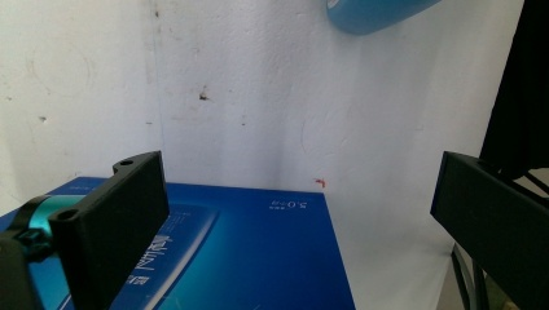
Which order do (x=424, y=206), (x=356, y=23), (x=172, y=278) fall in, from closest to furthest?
(x=172, y=278) → (x=356, y=23) → (x=424, y=206)

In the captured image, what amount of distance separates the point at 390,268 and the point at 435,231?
0.061m

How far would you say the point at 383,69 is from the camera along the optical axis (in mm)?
239

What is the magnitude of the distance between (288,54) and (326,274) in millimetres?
172

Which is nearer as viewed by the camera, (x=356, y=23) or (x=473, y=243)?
(x=473, y=243)

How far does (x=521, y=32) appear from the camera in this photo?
23.2 cm

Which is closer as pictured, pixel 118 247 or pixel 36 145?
pixel 118 247

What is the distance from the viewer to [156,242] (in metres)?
0.186

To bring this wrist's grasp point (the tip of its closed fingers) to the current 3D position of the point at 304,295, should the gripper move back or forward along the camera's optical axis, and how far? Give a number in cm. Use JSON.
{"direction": "forward", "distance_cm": 3.9}

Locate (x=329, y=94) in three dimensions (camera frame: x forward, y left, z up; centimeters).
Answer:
(24.6, -4.8, 5.3)

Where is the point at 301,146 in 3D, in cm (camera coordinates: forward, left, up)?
(26.1, -2.4, 0.8)

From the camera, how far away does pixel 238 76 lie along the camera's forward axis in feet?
0.798

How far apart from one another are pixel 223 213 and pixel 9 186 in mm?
233

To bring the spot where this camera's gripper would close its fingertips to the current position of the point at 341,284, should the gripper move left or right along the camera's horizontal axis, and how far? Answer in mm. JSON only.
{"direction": "right", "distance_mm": 29}

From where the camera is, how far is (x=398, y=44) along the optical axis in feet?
0.762

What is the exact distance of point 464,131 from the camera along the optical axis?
25.4 centimetres

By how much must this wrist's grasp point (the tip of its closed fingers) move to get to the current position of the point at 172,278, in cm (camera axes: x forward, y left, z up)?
(4.4, 6.7, -6.2)

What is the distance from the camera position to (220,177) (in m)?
0.272

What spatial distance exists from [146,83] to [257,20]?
110mm

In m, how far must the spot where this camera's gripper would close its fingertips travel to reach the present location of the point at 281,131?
0.146

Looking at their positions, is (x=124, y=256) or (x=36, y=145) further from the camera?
(x=36, y=145)

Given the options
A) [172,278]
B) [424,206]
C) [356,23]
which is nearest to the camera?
[172,278]

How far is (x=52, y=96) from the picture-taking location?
0.253 m

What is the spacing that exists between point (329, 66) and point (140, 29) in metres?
0.162

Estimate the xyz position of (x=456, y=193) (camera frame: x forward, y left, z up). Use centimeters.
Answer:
(8.9, -5.8, -1.2)

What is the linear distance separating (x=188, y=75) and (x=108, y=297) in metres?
0.208

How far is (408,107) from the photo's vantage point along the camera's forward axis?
0.814 ft
